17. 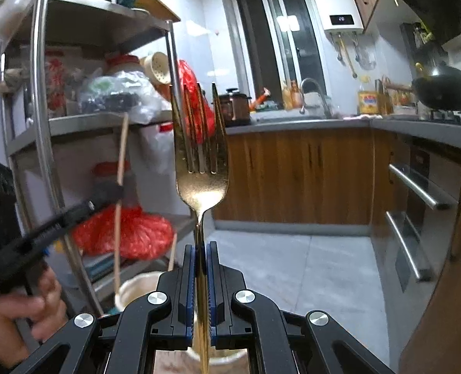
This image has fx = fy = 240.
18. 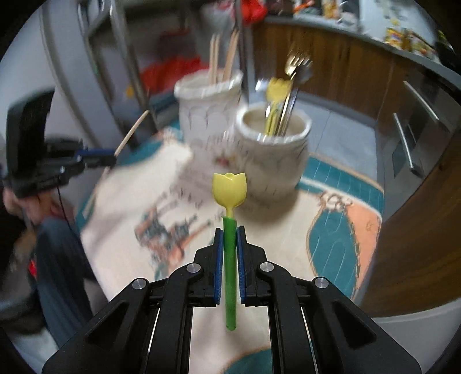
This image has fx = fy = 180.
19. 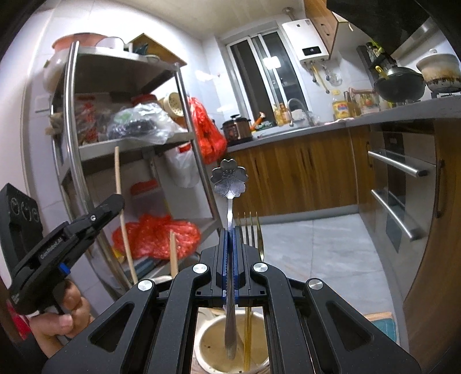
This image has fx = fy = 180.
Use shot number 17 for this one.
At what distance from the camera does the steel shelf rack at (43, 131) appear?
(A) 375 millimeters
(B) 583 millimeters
A
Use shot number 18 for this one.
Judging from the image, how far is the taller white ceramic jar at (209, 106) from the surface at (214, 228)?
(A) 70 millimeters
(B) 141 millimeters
B
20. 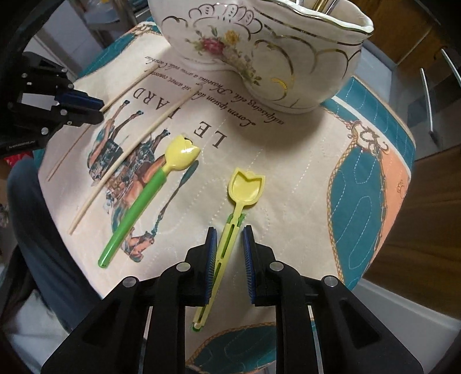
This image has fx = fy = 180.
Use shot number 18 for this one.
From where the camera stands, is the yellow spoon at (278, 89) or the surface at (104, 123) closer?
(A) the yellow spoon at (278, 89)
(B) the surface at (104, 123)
A
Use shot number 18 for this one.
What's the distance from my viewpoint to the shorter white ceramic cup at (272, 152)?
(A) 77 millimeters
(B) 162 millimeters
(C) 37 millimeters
B
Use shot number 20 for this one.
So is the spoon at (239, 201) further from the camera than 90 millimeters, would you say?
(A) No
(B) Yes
B
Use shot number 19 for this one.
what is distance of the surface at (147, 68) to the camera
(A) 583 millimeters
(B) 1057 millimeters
A
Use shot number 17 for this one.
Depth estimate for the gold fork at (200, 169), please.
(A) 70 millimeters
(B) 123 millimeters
B
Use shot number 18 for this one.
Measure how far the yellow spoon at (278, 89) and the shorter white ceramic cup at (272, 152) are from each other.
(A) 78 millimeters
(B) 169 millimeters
A
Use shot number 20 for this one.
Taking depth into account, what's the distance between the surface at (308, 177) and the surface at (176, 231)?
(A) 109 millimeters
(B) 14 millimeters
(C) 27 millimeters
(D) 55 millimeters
A
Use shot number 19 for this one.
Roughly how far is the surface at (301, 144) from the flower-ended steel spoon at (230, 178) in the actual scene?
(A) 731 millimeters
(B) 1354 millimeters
B
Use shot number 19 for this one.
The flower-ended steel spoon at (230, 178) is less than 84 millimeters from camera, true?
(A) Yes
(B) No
B
